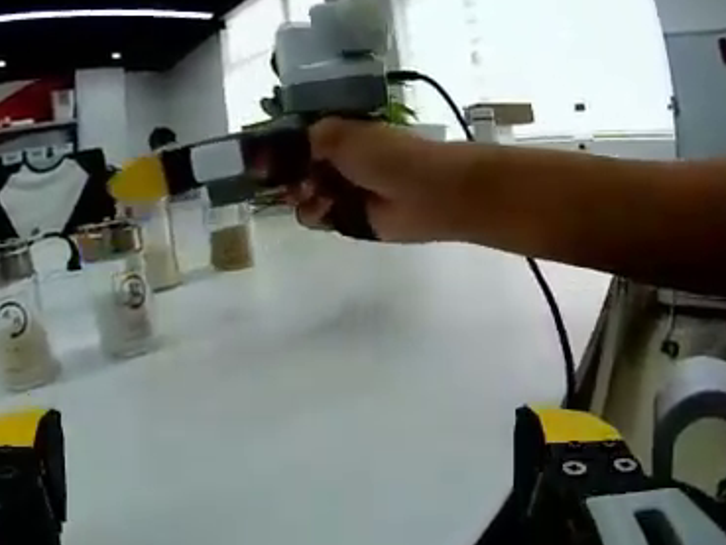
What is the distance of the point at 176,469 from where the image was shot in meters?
0.14

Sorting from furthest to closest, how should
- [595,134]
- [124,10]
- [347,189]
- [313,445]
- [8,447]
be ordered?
[124,10] > [595,134] > [347,189] > [313,445] > [8,447]

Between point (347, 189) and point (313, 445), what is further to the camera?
point (347, 189)

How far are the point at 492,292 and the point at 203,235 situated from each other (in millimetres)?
572

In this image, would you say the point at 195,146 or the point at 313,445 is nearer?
the point at 313,445

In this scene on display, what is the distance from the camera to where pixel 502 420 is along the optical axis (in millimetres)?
163

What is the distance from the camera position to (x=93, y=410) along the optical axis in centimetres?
17.1

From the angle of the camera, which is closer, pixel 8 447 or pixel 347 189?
pixel 8 447

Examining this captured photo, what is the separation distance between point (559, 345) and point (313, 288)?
0.22 m

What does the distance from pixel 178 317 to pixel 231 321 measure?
0.05 metres

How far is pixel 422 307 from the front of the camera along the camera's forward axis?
0.30 m

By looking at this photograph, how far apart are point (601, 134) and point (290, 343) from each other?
2253 millimetres

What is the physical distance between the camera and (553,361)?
205mm

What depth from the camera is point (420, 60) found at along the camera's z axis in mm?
2474

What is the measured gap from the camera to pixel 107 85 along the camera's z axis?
4.14m

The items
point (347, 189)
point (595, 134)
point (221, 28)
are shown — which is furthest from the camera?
point (221, 28)

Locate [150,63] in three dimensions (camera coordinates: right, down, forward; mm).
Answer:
(-2742, -2756, 4444)

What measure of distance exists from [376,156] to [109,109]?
5439 mm

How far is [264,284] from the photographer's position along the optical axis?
1.269 ft

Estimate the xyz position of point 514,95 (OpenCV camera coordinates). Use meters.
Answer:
(0.920, -0.993, 2.151)

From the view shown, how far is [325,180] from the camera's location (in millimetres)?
240

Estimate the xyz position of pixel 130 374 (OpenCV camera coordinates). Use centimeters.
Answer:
(-13.4, 6.4, 21.2)

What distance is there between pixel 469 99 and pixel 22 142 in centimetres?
464.1
